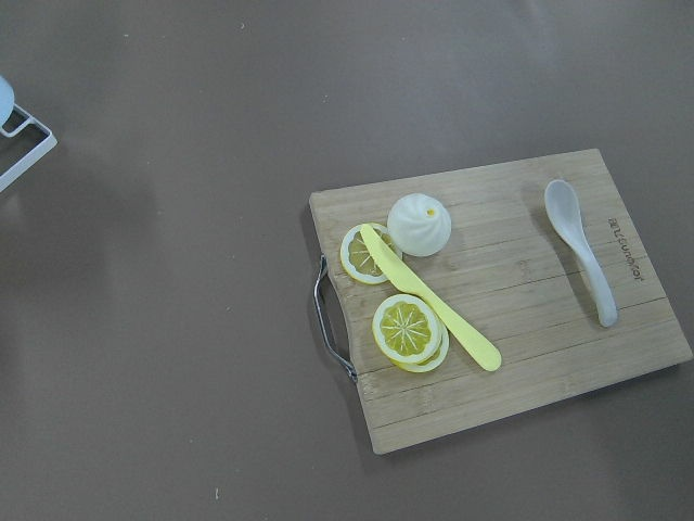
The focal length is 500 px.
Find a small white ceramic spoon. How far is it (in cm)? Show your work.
Position in the image: (562, 206)
Edges: (553, 180), (605, 325)
Apparent span = √((605 − 553)² + (325 − 180)²) = 154 px
True span ≈ 15.1 cm
Distance from the camera = focal length × true span / apparent span = 500 × 15.1 / 154 = 49.0 cm
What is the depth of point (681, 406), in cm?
48.4
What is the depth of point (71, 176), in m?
0.458
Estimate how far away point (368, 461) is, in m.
0.416
